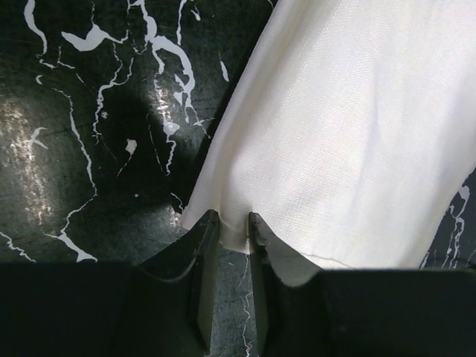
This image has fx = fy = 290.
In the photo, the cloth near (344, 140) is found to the right of the gripper.
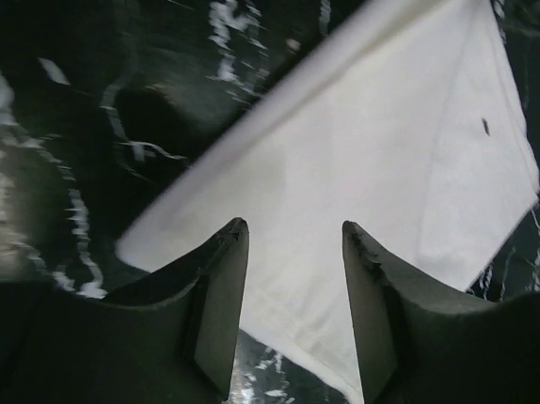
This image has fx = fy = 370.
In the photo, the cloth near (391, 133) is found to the right of the gripper.
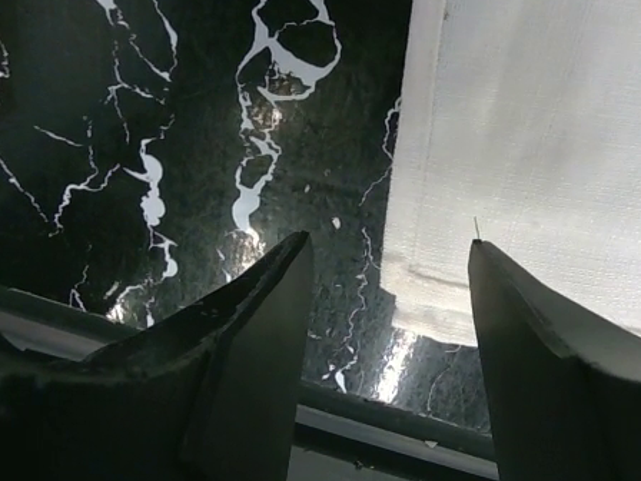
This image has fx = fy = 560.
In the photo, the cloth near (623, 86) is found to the right of the gripper.
